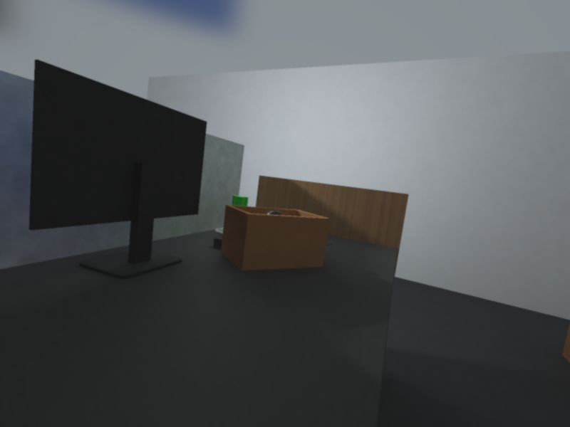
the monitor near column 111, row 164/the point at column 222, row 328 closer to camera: point at column 222, row 328
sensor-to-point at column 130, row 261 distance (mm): 825
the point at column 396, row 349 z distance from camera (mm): 1974
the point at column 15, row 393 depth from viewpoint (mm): 356
